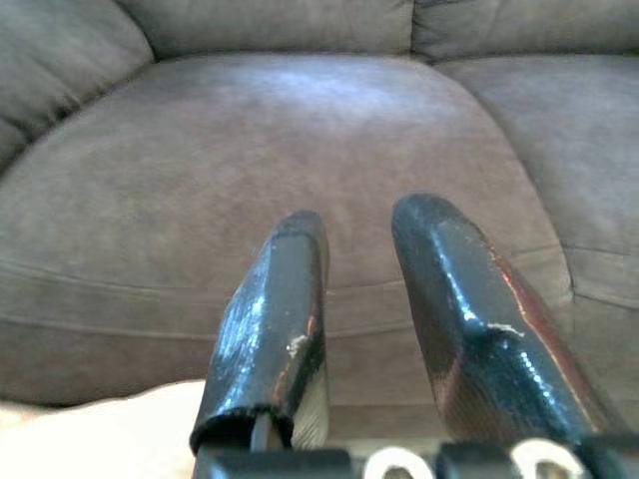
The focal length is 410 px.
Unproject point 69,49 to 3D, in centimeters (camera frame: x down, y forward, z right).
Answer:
(-21.0, 46.0, -29.2)

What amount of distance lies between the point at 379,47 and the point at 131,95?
0.432m

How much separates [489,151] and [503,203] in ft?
0.223

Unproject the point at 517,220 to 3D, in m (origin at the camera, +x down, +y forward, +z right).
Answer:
(-0.008, 0.336, 0.167)

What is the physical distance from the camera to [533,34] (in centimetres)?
68.9

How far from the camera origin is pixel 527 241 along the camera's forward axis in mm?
329

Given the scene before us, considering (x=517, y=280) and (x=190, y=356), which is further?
(x=190, y=356)

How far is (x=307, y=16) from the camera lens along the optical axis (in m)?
0.653

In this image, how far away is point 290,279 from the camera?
2.48 inches

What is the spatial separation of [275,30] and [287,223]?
66.5 centimetres

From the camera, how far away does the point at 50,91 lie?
1.329ft

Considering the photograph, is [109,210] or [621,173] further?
[621,173]

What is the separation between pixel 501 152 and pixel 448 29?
16.35 inches

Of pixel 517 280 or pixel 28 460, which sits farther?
pixel 28 460

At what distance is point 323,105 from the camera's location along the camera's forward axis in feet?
1.357

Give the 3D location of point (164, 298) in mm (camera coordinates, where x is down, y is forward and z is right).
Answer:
(52, 302, -119)

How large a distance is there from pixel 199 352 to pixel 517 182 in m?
0.316

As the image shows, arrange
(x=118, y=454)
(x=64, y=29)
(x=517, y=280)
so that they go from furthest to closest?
(x=64, y=29) → (x=118, y=454) → (x=517, y=280)

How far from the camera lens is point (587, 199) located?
0.353 metres

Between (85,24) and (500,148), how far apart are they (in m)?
0.536

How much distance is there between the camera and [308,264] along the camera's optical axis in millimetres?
66

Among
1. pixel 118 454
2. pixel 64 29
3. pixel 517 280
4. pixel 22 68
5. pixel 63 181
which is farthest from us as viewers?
pixel 64 29

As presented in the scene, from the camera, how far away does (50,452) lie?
0.288 metres
